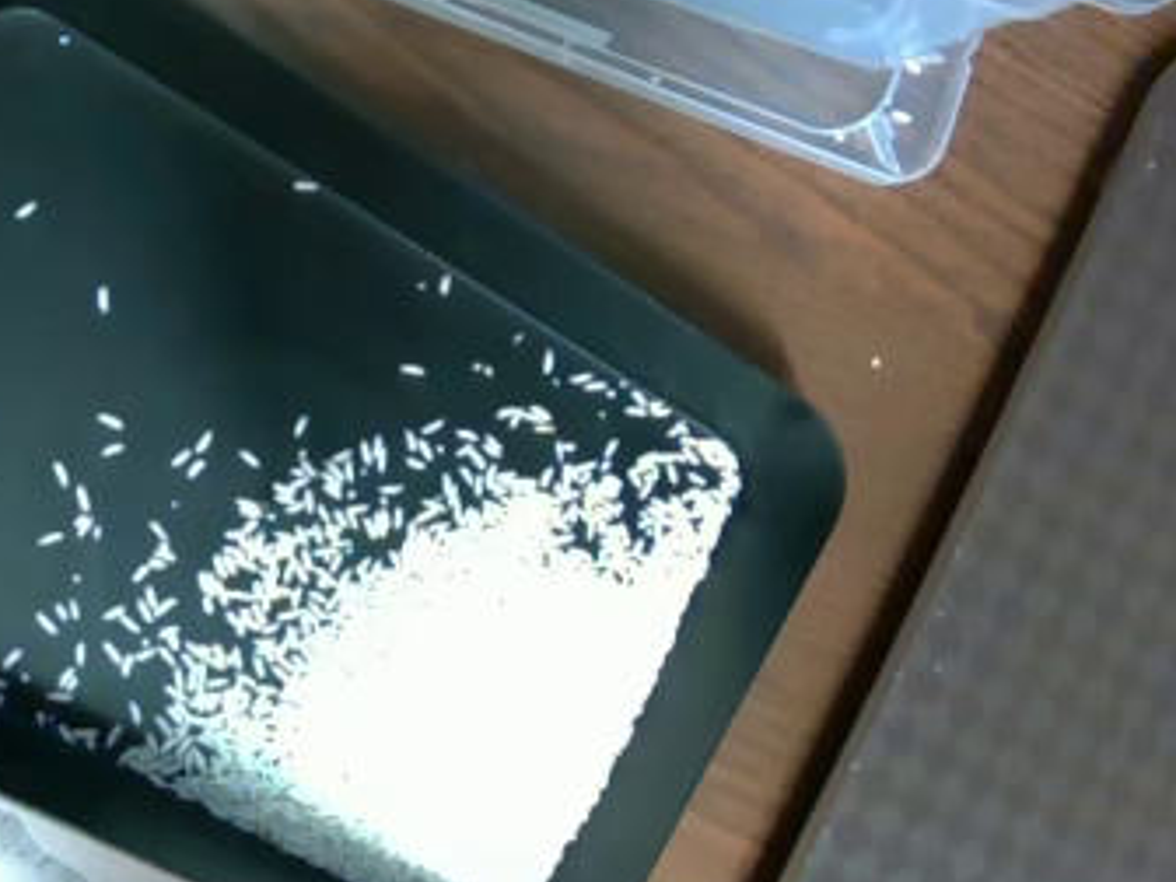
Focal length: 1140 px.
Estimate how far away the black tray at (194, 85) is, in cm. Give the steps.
Actual size ~ 20.8 cm
Edge pixels: (46, 811), (398, 145)
Size in pixels = sqrt((398 - 46)**2 + (811 - 145)**2) = 753 px
Distance = focal length * actual size / size in pixels = 1140 * 20.8 / 753 = 31.5 cm
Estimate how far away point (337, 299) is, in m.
0.318
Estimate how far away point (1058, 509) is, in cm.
37.2
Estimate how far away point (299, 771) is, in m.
0.325
